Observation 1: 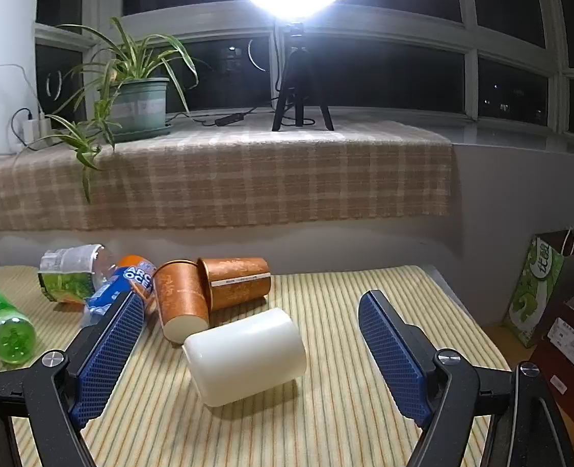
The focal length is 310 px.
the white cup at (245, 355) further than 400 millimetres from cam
no
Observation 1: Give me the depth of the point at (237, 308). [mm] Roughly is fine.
387
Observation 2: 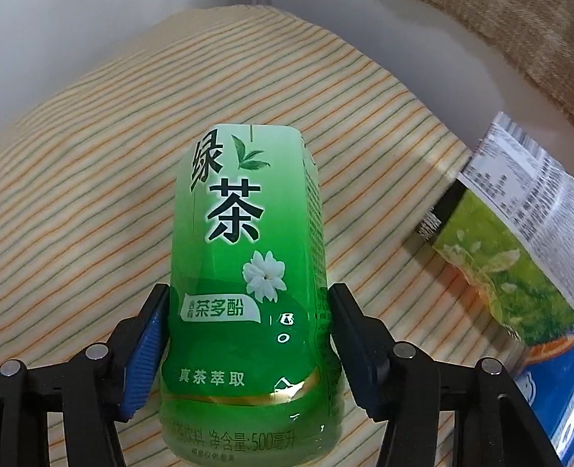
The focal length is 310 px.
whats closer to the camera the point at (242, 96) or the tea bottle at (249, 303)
tea bottle at (249, 303)
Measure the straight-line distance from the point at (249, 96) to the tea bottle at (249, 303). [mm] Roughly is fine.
155
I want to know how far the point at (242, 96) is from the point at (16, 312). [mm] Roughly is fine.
198
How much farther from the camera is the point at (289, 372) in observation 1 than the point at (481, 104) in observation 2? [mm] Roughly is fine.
52
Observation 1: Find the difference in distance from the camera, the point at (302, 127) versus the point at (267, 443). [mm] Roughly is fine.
333
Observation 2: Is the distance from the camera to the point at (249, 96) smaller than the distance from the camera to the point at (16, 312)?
no
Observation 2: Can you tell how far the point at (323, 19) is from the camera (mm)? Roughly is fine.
266
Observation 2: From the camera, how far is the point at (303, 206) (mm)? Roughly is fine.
100
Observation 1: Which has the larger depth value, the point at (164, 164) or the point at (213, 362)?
point at (164, 164)
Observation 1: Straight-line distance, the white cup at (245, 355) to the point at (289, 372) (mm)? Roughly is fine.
45
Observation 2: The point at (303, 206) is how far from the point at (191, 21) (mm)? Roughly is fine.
249
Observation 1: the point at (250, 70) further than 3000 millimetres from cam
no
